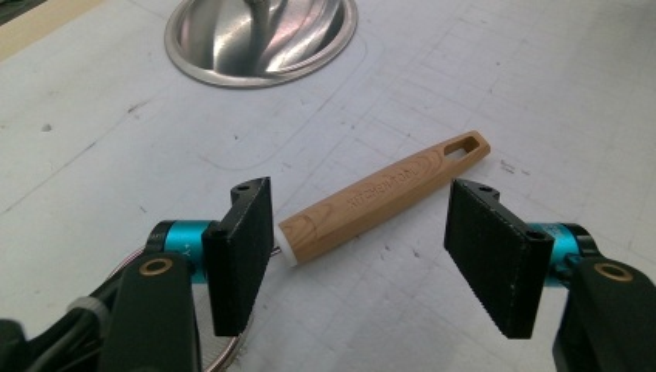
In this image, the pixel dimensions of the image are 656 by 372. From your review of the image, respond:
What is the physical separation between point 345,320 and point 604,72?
22.9 cm

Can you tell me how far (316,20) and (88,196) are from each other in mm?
191

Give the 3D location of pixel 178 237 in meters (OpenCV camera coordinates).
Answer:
(-0.035, 0.012, 0.079)

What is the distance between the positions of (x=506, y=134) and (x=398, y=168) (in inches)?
3.04

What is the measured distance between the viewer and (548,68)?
0.221 m

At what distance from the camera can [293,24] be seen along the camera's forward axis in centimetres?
25.0

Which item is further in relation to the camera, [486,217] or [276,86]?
[276,86]

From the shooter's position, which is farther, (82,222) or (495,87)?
(495,87)

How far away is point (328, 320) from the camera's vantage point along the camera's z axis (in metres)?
0.149

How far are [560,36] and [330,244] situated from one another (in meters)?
0.227

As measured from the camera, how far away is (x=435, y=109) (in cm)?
20.8

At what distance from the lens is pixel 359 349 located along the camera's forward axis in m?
0.142

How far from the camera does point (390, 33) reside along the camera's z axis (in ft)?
0.813

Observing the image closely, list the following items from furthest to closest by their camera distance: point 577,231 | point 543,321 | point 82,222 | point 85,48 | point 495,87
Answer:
1. point 85,48
2. point 495,87
3. point 82,222
4. point 543,321
5. point 577,231

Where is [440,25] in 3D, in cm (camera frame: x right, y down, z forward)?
(8.4, -12.0, 25.0)

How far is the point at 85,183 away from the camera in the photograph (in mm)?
192

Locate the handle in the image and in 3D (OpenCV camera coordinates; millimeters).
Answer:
(379,199), at (25, 6, 161)

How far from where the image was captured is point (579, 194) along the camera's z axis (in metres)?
0.174
